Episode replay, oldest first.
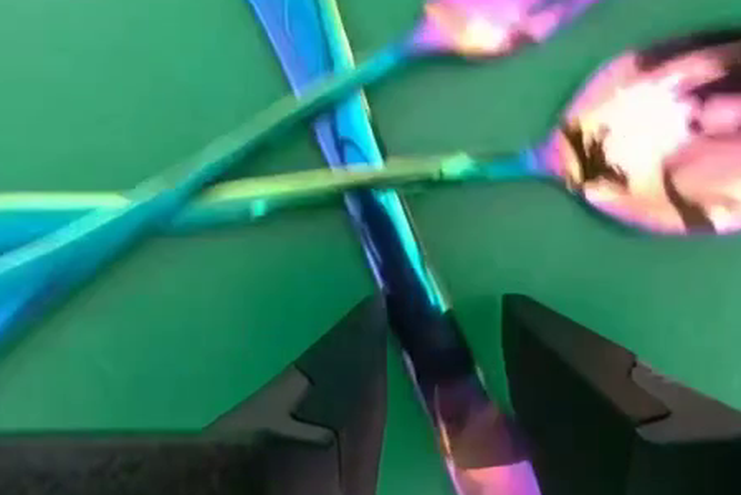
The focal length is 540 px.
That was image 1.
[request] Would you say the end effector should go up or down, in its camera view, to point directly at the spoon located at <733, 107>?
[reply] up
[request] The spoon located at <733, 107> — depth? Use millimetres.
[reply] 101
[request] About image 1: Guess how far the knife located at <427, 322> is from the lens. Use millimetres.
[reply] 104
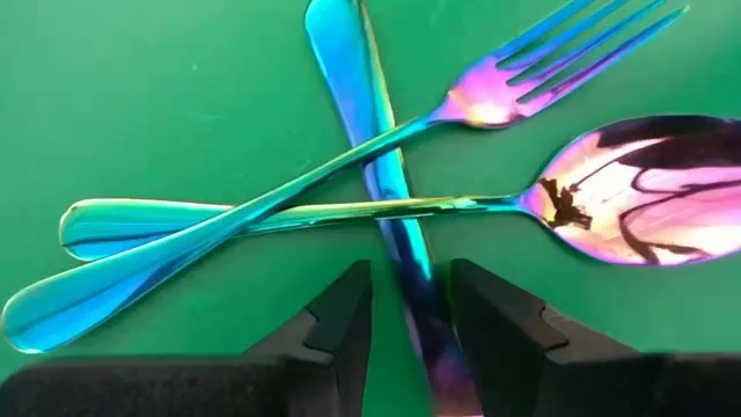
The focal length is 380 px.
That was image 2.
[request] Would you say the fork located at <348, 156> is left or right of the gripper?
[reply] left
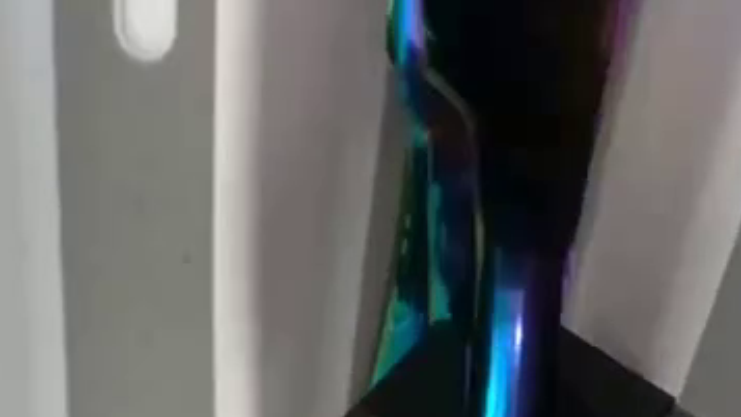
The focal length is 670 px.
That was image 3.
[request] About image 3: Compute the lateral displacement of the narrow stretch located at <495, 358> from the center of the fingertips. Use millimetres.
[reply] left 2
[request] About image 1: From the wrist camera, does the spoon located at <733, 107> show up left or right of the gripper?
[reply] right
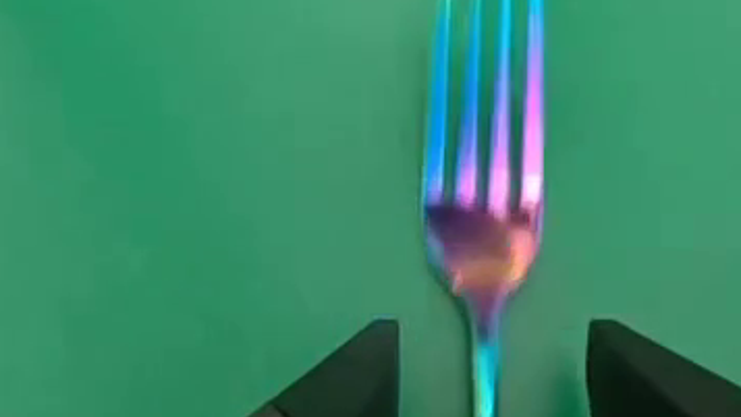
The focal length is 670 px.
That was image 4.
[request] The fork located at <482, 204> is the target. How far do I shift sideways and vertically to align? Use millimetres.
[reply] left 2 / up 16
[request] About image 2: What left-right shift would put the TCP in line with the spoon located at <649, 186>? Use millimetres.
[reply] right 64
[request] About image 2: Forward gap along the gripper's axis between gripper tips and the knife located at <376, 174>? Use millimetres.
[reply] 6
